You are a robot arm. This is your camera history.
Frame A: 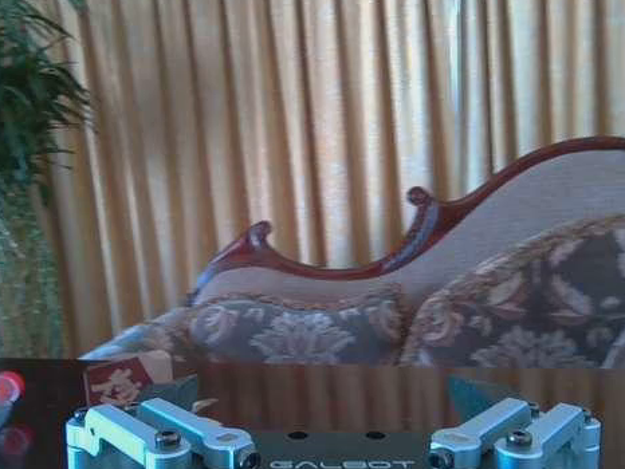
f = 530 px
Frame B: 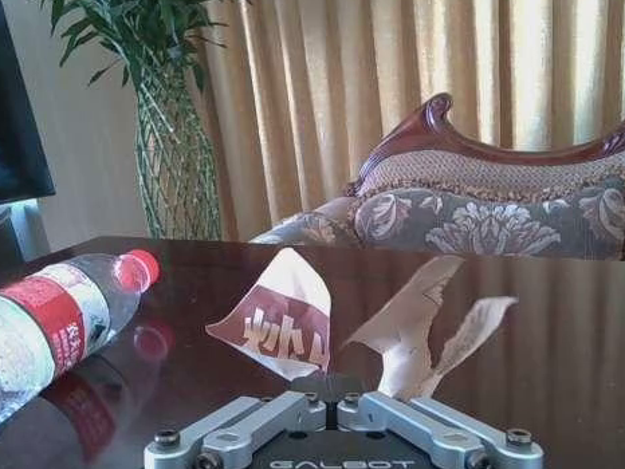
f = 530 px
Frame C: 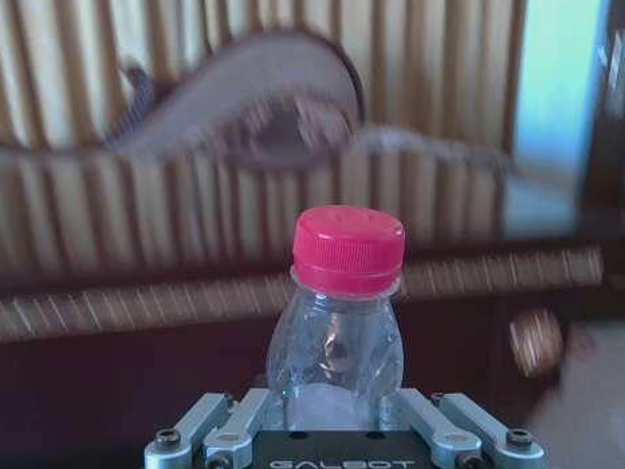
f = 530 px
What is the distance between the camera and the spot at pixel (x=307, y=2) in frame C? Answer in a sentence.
Along the camera's viewing axis, the spot at pixel (x=307, y=2) in frame C is 2.21 m out.
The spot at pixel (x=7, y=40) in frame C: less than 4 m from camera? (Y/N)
Y
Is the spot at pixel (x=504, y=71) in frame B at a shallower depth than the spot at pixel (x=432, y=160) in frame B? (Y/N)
N
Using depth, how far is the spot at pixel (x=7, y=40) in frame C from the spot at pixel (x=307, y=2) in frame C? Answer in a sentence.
The segment joining the spot at pixel (x=7, y=40) in frame C and the spot at pixel (x=307, y=2) in frame C has a length of 1.22 m.
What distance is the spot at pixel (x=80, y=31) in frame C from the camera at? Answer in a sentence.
The depth at the spot at pixel (x=80, y=31) in frame C is 2.13 m.
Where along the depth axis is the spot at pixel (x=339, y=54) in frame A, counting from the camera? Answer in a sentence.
The spot at pixel (x=339, y=54) in frame A has a depth from the camera of 2.28 m.
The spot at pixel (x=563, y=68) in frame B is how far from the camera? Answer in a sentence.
Looking through the camera, the spot at pixel (x=563, y=68) in frame B is about 1.88 m away.
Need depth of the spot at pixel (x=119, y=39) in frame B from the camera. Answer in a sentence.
Measured from the camera, the spot at pixel (x=119, y=39) in frame B is 1.91 m away.
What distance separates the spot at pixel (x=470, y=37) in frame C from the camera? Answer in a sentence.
Measured from the camera, the spot at pixel (x=470, y=37) in frame C is 2.30 m away.
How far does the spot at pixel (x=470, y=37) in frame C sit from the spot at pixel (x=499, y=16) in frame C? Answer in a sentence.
Going straight from the spot at pixel (x=499, y=16) in frame C to the spot at pixel (x=470, y=37) in frame C covers 0.14 m.
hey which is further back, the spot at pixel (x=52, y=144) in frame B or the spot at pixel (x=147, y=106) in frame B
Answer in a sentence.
Comparing the spot at pixel (x=147, y=106) in frame B and the spot at pixel (x=52, y=144) in frame B, the more distant object is the spot at pixel (x=52, y=144) in frame B.
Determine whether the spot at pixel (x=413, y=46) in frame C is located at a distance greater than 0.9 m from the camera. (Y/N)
Y
